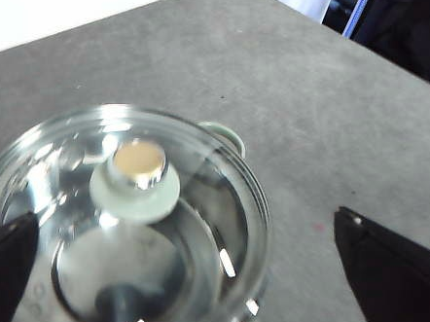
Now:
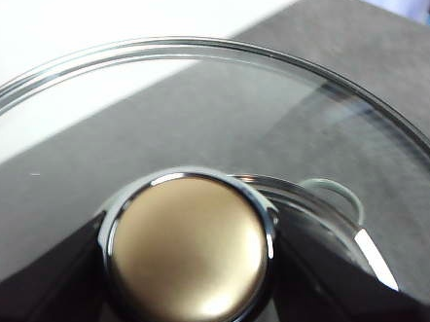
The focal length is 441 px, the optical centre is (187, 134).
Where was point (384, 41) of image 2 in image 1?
[281, 29]
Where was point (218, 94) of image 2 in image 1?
[125, 55]
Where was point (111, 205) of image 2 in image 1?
moved
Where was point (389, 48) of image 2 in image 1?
[284, 35]
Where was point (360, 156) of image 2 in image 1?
[250, 121]
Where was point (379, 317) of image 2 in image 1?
on the gripper
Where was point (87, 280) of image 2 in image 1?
on the gripper
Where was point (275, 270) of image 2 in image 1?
on the gripper
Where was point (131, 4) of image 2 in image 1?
out of view
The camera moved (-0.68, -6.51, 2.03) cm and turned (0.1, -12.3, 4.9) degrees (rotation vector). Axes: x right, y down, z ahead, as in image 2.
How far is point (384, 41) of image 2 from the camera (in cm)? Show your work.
Match in image 1: (281, 29)
Lens distortion: small
Corrected for the turn = (281, 29) rotated by (-0.1, 12.3, -4.9) degrees = (376, 10)
Disparity in y = 10 − 41 = -31 px
Pixels from centre = 10 − 134 = -124 px
Depth = (focal length × move down − pixels from centre × move ahead) ÷ disparity = (441 × (-6.51) − (-124) × 2.03) ÷ (-31) = (-2870.91 − (-251.72)) ÷ (-31) = -2619.19 ÷ (-31) = 84.5 cm
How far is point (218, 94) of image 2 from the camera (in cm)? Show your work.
Match in image 1: (125, 55)
Lens distortion: small
Corrected for the turn = (125, 55) rotated by (-0.1, 12.3, -4.9) degrees = (214, 58)
Disparity in y = 58 − 94 = -36 px
Pixels from centre = 58 − 134 = -76 px
Depth = (focal length × move down − pixels from centre × move ahead) ÷ disparity = (441 × (-6.51) − (-76) × 2.03) ÷ (-36) = (-2870.91 − (-154.28)) ÷ (-36) = -2716.63 ÷ (-36) = 75.5 cm
